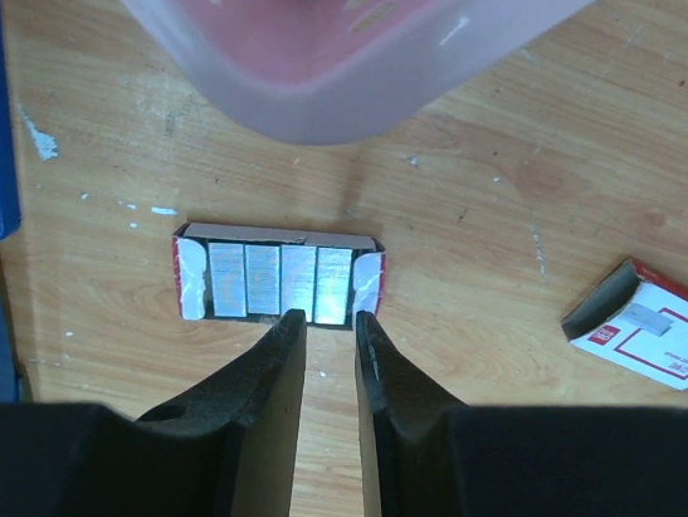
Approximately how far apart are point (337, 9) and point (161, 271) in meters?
0.132

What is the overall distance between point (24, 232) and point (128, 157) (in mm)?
53

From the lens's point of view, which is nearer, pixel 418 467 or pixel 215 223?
pixel 418 467

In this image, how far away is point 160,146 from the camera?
15.9cm

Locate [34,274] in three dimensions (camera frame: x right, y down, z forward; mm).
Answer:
(-119, 6, 188)

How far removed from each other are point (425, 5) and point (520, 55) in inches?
3.81

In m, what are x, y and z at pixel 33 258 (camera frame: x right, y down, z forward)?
(-0.117, 0.000, 0.184)

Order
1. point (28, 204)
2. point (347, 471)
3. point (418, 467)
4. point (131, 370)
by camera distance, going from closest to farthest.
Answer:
point (418, 467) → point (28, 204) → point (131, 370) → point (347, 471)

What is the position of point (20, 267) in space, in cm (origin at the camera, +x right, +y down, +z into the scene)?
(-12.3, 0.3, 18.6)

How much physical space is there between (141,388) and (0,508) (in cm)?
21.5

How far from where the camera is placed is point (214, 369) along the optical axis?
22.0cm

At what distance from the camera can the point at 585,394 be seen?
9.19 inches

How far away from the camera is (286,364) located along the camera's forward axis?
108mm

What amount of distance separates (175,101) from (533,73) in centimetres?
11.0

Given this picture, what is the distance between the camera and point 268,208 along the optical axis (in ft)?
0.567

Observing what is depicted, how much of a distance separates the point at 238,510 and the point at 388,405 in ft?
0.089

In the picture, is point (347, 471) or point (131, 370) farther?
point (347, 471)

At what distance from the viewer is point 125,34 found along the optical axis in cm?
13.9

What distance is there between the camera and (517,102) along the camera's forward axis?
15.2 cm

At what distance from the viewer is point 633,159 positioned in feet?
0.535

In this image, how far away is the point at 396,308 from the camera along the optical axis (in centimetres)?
20.0

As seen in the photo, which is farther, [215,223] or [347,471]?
[347,471]

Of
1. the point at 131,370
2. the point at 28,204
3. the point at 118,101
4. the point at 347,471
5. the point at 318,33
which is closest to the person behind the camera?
the point at 318,33
